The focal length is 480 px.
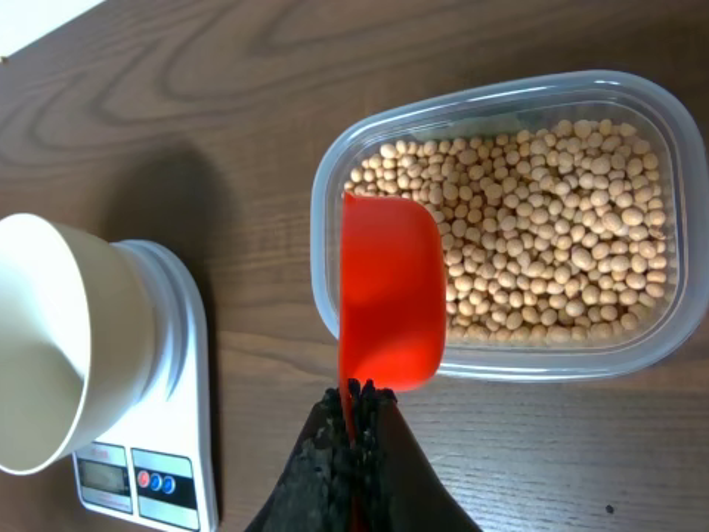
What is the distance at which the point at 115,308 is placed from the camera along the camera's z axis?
29.1 centimetres

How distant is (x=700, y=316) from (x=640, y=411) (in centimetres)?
8.7

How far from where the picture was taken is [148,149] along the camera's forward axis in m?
0.405

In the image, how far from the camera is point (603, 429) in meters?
0.238

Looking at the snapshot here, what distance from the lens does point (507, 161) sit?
8.40 inches

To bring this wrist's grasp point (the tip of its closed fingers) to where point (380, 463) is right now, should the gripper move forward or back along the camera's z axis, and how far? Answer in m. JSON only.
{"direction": "back", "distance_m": 0.027}

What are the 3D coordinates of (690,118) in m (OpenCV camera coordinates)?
(0.118, -0.052, 0.170)

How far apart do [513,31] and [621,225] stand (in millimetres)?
139

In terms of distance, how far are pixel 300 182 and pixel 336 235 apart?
0.337 feet

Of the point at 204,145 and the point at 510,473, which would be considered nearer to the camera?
the point at 510,473

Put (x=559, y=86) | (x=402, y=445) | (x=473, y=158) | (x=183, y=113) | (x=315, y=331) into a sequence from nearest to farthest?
(x=402, y=445)
(x=559, y=86)
(x=473, y=158)
(x=315, y=331)
(x=183, y=113)

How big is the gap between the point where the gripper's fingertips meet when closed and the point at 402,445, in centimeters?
2.6

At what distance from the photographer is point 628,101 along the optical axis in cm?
18.1

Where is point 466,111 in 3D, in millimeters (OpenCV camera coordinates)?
(48, -67, 210)

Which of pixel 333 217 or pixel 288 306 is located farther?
pixel 288 306

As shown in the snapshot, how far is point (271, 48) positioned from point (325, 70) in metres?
0.054

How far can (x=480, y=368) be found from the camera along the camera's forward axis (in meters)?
0.200

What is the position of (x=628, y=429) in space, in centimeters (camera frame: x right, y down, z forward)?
(13.2, 7.9, 23.3)

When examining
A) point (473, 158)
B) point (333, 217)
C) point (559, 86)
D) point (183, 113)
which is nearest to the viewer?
point (559, 86)

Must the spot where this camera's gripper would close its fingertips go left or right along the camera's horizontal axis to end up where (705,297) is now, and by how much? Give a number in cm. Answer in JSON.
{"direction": "right", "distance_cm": 12.3}

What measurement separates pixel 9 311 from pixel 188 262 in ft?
0.469

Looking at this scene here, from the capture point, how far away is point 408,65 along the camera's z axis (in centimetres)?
29.7

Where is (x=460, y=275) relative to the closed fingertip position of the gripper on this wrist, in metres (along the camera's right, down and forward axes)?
(0.051, -0.030, 0.124)

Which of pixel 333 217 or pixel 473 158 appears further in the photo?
pixel 333 217

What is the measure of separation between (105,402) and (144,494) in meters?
0.123

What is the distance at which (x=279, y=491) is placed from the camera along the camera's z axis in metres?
0.065

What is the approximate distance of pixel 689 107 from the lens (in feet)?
0.752
